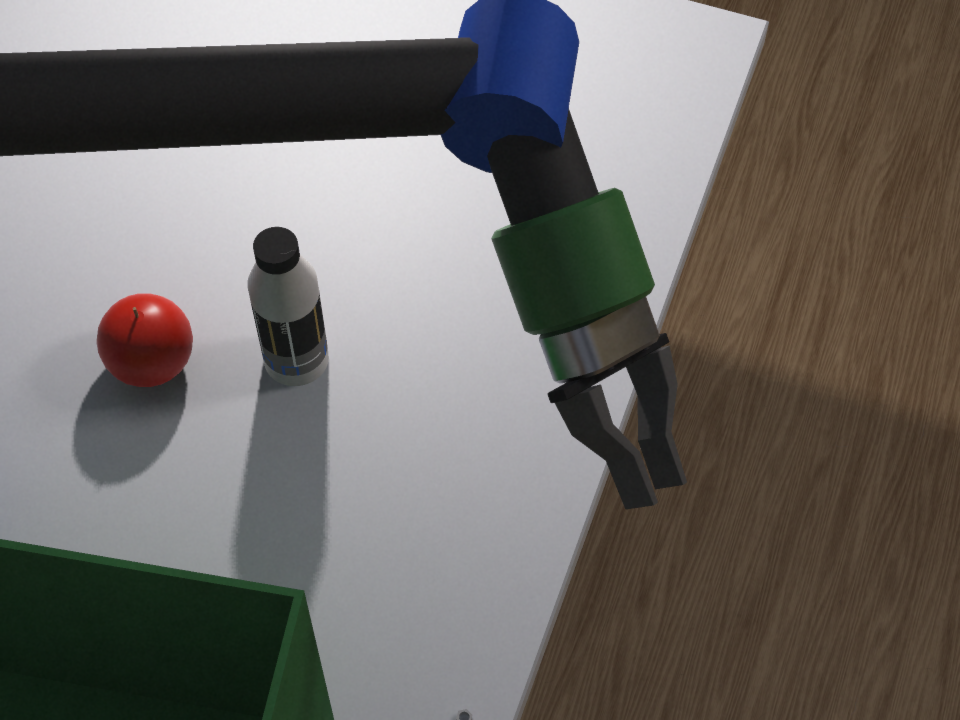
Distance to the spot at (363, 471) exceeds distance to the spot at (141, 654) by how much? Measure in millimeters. I'd say 161 millimetres.
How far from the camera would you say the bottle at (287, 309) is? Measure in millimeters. The depth is 1065 millimetres.
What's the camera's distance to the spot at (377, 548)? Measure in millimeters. Maybe 1083 millimetres.
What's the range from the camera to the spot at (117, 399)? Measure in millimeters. Roughly 1144 millimetres from the viewpoint.
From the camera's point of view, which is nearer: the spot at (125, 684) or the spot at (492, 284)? The spot at (125, 684) is closer to the camera.
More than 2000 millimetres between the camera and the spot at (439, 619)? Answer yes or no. No
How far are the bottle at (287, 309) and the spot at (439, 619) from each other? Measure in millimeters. Straight line: 234 millimetres.
